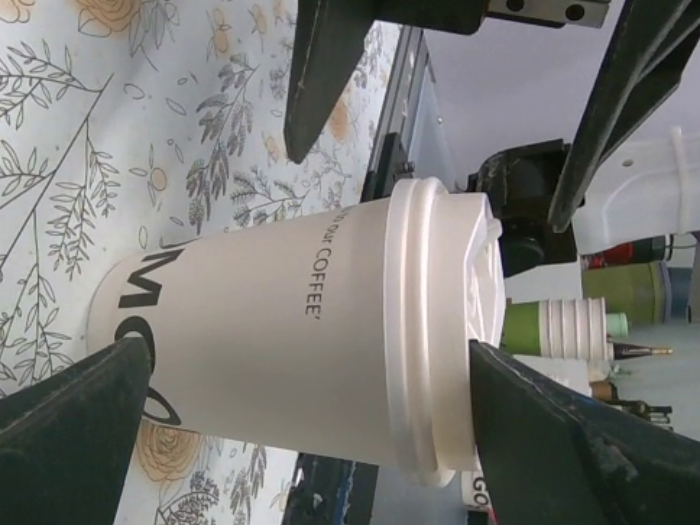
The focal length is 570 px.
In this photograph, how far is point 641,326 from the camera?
2.693 m

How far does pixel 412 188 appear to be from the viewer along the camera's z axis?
0.487ft

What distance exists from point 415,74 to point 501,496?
0.567m

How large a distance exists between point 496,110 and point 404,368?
0.651 m

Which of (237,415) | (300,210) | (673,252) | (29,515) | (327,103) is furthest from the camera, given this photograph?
(673,252)

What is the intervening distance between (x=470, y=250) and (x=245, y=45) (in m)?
0.203

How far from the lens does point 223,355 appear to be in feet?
0.496

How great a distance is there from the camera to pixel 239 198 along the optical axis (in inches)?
10.85

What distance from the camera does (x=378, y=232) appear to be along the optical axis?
145 millimetres

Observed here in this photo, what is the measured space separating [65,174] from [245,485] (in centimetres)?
16.2

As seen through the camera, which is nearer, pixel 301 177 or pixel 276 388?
pixel 276 388

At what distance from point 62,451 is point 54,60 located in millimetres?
135

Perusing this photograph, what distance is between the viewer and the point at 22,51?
0.166 m

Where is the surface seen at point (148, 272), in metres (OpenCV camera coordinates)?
(-0.065, 0.003, 0.178)

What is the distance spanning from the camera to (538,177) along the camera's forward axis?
15.99 inches

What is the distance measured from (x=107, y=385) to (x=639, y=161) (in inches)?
14.65

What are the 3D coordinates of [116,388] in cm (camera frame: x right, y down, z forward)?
(-5.2, 2.8, 12.1)

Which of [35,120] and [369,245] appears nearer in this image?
[369,245]

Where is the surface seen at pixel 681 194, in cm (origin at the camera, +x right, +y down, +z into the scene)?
(20.8, -4.2, 37.1)

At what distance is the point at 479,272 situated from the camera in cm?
16.6

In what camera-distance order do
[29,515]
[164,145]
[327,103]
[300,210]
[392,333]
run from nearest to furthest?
[29,515] → [392,333] → [327,103] → [164,145] → [300,210]

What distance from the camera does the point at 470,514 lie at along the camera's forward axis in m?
0.755

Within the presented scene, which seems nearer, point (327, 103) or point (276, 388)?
point (276, 388)
